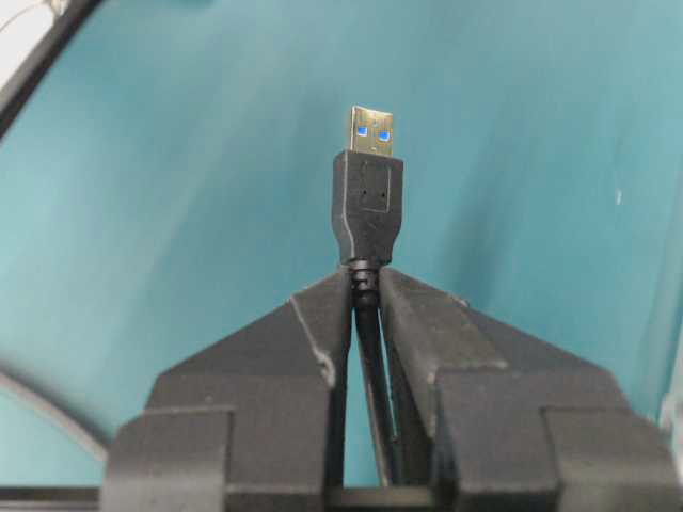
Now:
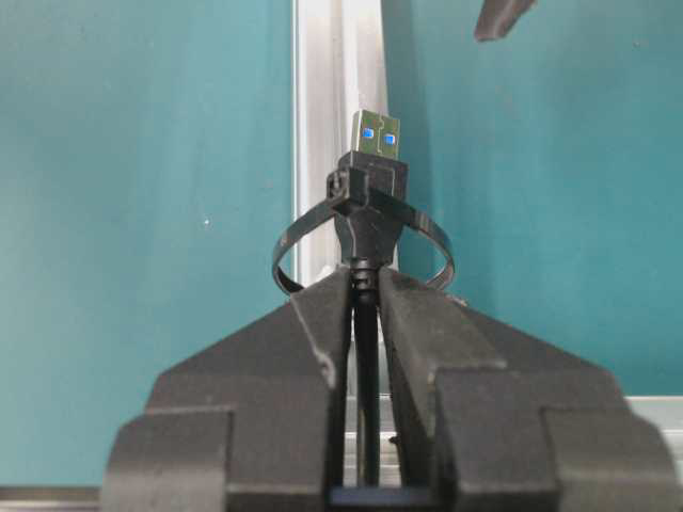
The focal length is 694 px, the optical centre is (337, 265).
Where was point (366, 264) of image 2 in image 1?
moved
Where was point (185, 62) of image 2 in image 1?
[632, 24]
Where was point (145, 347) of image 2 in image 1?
[552, 284]
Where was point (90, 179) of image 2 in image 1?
[527, 111]
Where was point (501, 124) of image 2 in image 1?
out of view
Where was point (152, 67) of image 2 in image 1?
[600, 21]
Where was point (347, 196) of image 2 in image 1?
moved
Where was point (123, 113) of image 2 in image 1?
[567, 57]
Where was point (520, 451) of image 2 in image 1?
on the gripper
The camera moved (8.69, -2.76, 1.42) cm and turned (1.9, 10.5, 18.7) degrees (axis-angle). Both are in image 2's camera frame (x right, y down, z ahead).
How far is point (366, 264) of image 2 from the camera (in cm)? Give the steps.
Match in image 1: it moved, so can't triangulate
Depth ≈ 15.7 cm
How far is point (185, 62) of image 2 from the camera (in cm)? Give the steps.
Match in image 1: (632, 24)
Lens distortion: small
Without the rotation = (632, 24) rotated by (-1.9, -10.5, -18.7) degrees = (409, 3)
Disparity in x = 409 - 185 = 224 px
Pixels from centre = 409 - 337 = 72 px
Depth = (focal length * move right - pixels from centre * move ahead) / disparity = (694 * 8.69 - 72 * 1.42) / 224 = (6030.86 - 102.24) / 224 = 5928.62 / 224 = 26.5 cm
